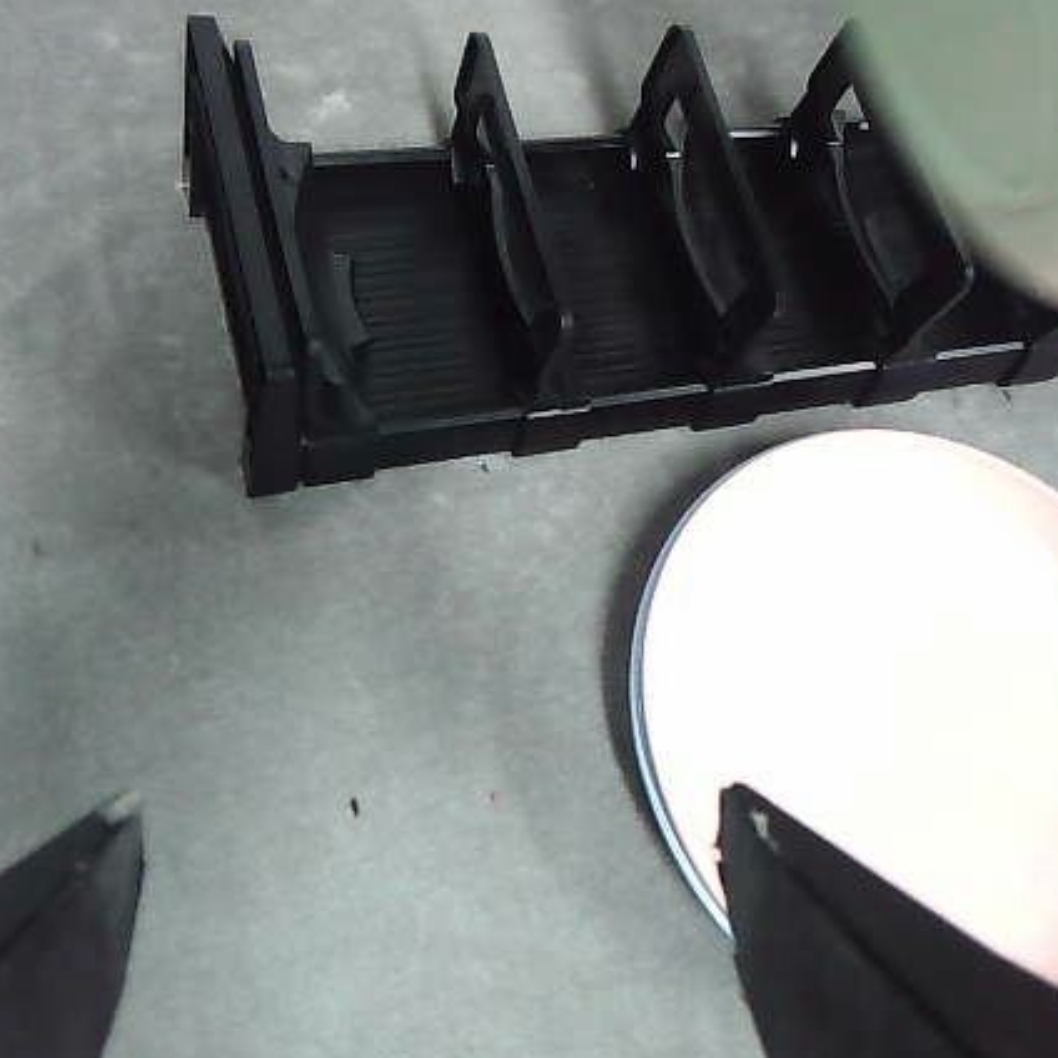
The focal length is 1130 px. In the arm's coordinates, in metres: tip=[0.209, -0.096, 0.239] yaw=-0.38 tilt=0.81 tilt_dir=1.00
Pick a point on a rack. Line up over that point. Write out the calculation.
Rack: pixel (495, 290)
Where the gripper would land: (290, 981)
Offset right in the image ≈ 0.060 m
Offset up in the image ≈ 0.227 m
Image right, in the arm's axes = (cos(yaw), sin(yaw)) = (cos(-0.38), sin(-0.38)) = (0.929, -0.371)
Image up, in the arm's axes = (-sin(yaw), cos(yaw)) = (0.371, 0.929)
Move = offset right × image right + offset up × image up = 0.060 × (0.929, -0.371) + 0.227 × (0.371, 0.929) = (0.140, 0.189) m
New position = tip + move = (0.209, -0.096) + (0.140, 0.189) = (0.349, 0.093) m
Distance to move = √(0.140² + 0.189²) = 0.235 m
Lined up already (within 0.02 m)? 0.235 ≥ 0.02, so no
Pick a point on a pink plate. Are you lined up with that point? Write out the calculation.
Pink plate: pixel (894, 637)
Where the gripper would land: (290, 981)
Offset right in the image ≈ 0.202 m
Offset up in the image ≈ 0.112 m
Image right, in the arm's axes = (cos(yaw), sin(yaw)) = (cos(-0.38), sin(-0.38)) = (0.929, -0.371)
Image up, in the arm's axes = (-sin(yaw), cos(yaw)) = (0.371, 0.929)
Move = offset right × image right + offset up × image up = 0.202 × (0.929, -0.371) + 0.112 × (0.371, 0.929) = (0.229, 0.029) m
New position = tip + move = (0.209, -0.096) + (0.229, 0.029) = (0.438, -0.067) m
Distance to move = √(0.229² + 0.029²) = 0.231 m
Lined up (within 0.02 m)? 0.231 ≥ 0.02, so no
